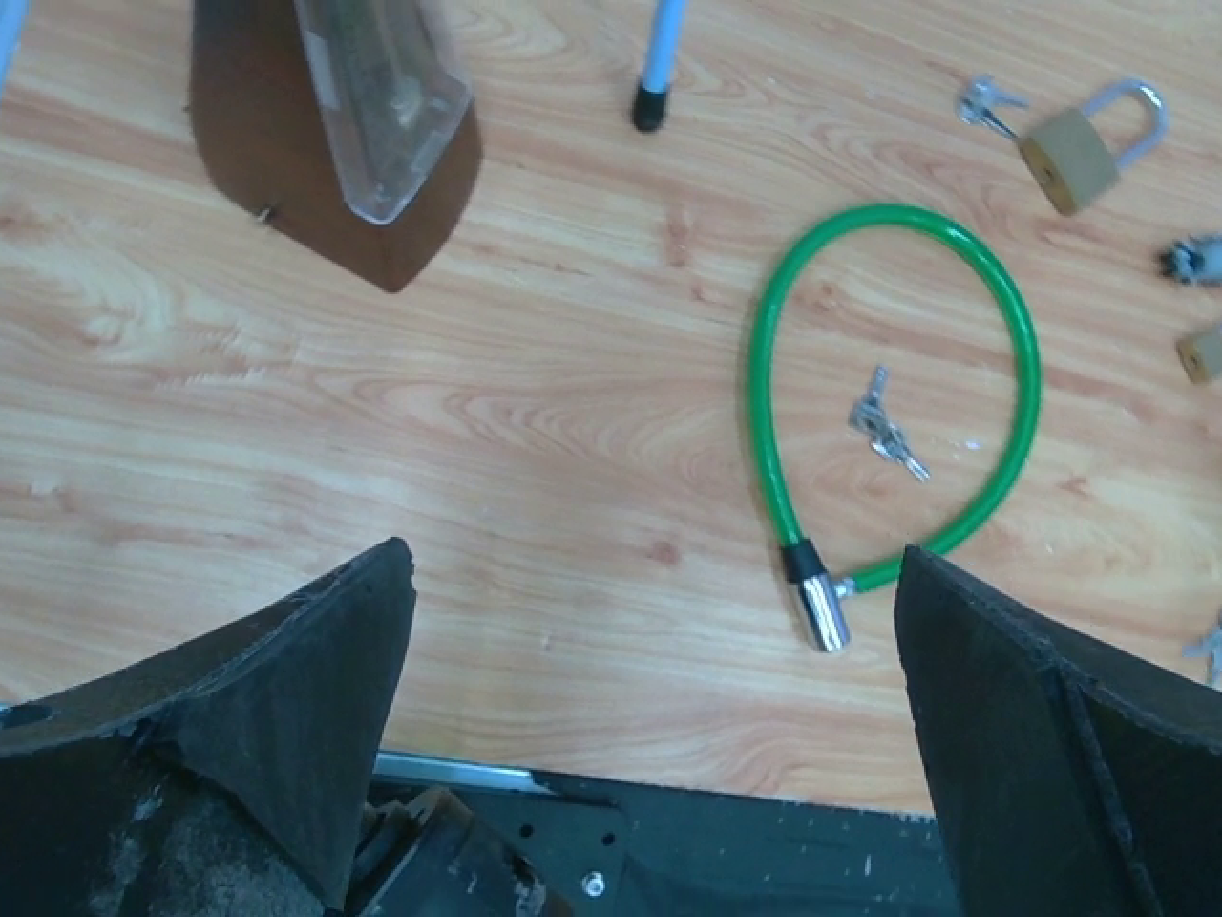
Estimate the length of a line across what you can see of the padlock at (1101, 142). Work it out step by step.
Real size ≈ 4.8 cm
Edges: (1078, 107), (1120, 171)
Size in pixels = √((1120 − 1078)² + (171 − 107)²) = 77 px
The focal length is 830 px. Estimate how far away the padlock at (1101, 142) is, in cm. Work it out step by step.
Distance = focal length × real size / size in pixels = 830 × 4.8 / 77 = 51.7 cm
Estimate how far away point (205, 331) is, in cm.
38.4
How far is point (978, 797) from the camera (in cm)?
11.0
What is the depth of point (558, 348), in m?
0.43
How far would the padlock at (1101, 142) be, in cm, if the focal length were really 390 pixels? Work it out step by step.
Distance = focal length × real size / size in pixels = 390 × 4.8 / 77 = 24.3 cm
